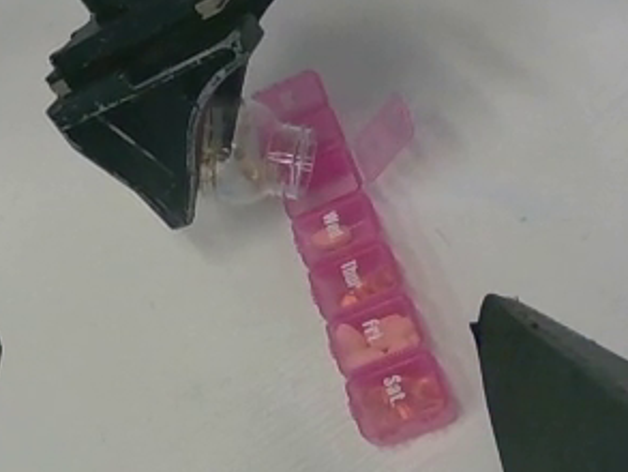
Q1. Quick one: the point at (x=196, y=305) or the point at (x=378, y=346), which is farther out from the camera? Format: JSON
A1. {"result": "point at (x=196, y=305)"}

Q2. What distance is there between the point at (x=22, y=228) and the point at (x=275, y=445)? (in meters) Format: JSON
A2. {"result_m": 0.216}

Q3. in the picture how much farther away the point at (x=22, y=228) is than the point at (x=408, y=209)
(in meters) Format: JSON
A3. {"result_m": 0.075}

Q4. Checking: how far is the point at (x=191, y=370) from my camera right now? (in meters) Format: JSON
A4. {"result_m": 0.403}

